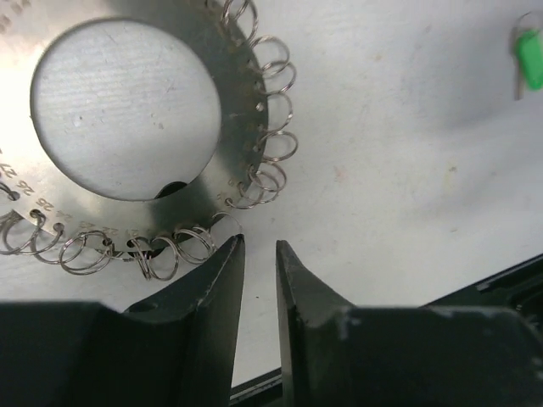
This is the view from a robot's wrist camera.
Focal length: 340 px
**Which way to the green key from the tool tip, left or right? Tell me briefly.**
Relative to the end effector, the green key falls on the right.

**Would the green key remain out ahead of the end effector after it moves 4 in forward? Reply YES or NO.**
YES.

